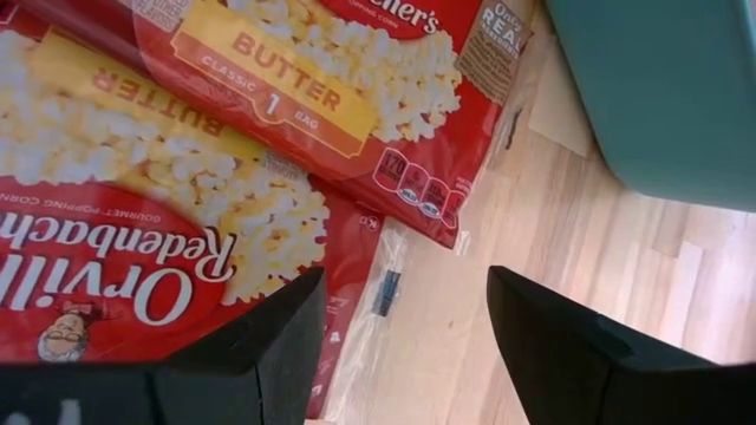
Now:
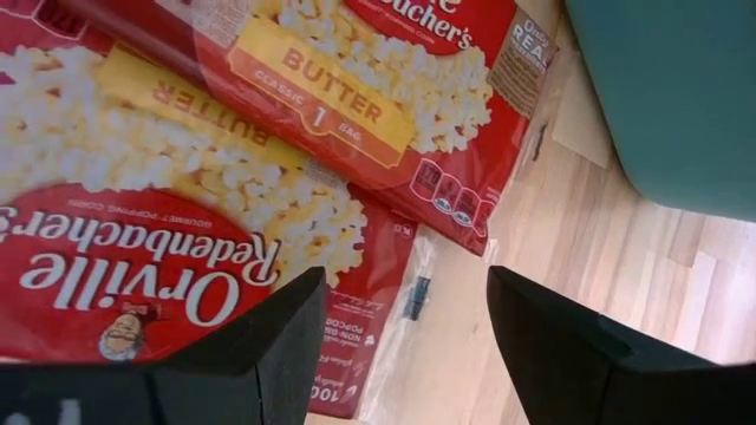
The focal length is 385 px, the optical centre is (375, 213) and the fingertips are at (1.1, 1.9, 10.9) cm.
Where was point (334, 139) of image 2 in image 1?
[289, 128]
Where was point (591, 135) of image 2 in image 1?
[569, 122]
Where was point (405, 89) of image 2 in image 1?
[366, 74]
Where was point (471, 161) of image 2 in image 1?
[439, 149]
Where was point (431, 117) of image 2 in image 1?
[395, 104]
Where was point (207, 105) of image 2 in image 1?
[154, 94]
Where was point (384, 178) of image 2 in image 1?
[345, 168]
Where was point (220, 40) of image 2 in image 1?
[162, 24]
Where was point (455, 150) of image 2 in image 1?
[421, 138]
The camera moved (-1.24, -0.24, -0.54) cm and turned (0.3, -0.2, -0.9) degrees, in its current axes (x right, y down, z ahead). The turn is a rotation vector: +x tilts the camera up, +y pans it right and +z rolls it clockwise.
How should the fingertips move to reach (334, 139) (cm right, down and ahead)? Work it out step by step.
In image 1: (289, 128)
Lens distortion: small
Corrected for the turn = (289, 128) rotated by (-0.3, 0.2, 0.9) degrees = (292, 129)
Parallax in x = 292 - 334 = -42 px
Pixels from centre = 292 - 375 = -83 px
Depth = (focal length × move right - pixels from centre × move ahead) / parallax = (385 × (-1.24) - (-83) × (-0.54)) / (-42) = (-477.4 - 44.82) / (-42) = -522.22 / (-42) = 12.4 cm
Right of the camera = (x - centre x) × depth / focal length = (334 - 375) × 12.4 / 385 = -1.3 cm
Down from the camera = (y - centre y) × depth / focal length = (139 - 213) × 12.4 / 385 = -2.4 cm
Offset = (right, down, depth) - fingertips = (-1.3, -2.4, 12.4) - (1.1, 1.9, 10.9) = (-2.4, -4.3, 1.5) cm
Between the fingers? no
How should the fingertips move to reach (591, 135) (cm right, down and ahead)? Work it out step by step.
In image 1: (569, 122)
Lens distortion: small
Corrected for the turn = (569, 122) rotated by (-0.3, 0.2, 0.9) degrees = (572, 127)
Parallax in x = 572 - 591 = -19 px
Pixels from centre = 572 - 375 = 197 px
Depth = (focal length × move right - pixels from centre × move ahead) / parallax = (385 × (-1.24) - 197 × (-0.54)) / (-19) = (-477.4 - (-106.38)) / (-19) = -371.02 / (-19) = 19.5 cm
Right of the camera = (x - centre x) × depth / focal length = (591 - 375) × 19.5 / 385 = 10.9 cm
Down from the camera = (y - centre y) × depth / focal length = (135 - 213) × 19.5 / 385 = -4.0 cm
Offset = (right, down, depth) - fingertips = (10.9, -4.0, 19.5) - (1.1, 1.9, 10.9) = (9.8, -5.9, 8.6) cm
Between the fingers? no
